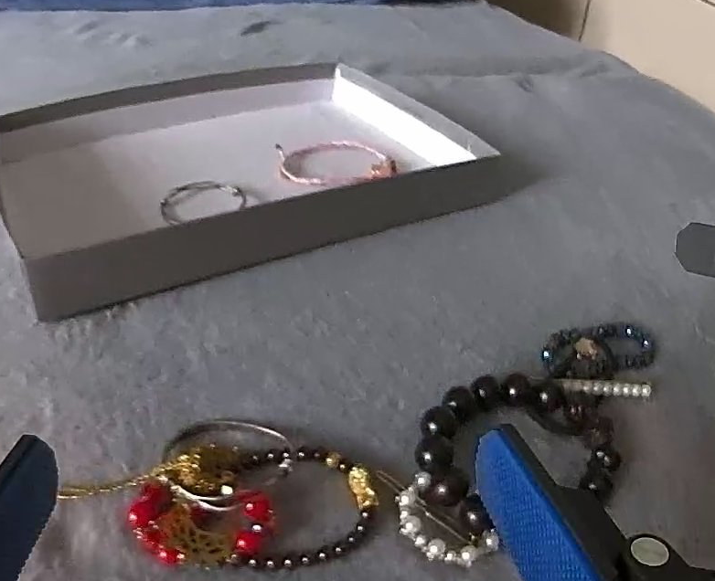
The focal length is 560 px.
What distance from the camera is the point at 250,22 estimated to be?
2.341 ft

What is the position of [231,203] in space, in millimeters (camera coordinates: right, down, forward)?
(-73, -51, 322)

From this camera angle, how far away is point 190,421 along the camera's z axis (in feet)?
0.662

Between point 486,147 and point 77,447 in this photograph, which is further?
point 486,147

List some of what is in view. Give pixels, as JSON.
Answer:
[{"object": "pearl bracelet", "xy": [439, 537]}, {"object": "small dark bead bracelet", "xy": [325, 523]}]

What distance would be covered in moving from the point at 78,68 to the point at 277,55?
22.1 centimetres

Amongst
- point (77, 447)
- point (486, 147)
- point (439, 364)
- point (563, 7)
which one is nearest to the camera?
point (77, 447)

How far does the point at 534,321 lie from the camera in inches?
11.10

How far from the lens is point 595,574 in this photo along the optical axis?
0.229 feet

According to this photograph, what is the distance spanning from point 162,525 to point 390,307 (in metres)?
0.151

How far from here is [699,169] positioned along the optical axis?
52.8 centimetres

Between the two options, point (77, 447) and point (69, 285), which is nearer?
point (77, 447)

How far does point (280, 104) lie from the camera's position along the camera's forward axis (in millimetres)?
444

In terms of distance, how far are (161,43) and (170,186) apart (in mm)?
357

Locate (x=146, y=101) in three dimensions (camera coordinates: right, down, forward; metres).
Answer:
(-0.151, -0.139, 0.375)

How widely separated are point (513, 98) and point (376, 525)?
1.732 ft

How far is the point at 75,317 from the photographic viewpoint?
0.760 feet

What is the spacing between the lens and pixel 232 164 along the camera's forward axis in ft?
1.185
